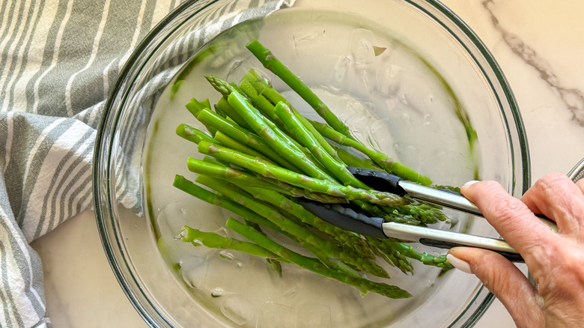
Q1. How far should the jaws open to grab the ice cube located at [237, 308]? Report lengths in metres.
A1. 0.019 metres or so.

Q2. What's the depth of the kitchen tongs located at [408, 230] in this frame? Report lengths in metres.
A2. The camera is 0.392 metres from the kitchen tongs located at [408, 230].

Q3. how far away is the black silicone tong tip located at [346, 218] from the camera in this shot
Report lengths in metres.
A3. It's 0.407 metres away.

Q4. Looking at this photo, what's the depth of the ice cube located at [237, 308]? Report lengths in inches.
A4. Maybe 18.9 inches.

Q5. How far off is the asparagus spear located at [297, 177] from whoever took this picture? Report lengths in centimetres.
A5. Roughly 40.3 centimetres.

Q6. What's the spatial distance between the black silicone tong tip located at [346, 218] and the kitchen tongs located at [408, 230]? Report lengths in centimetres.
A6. About 3.7 centimetres, straight-line.

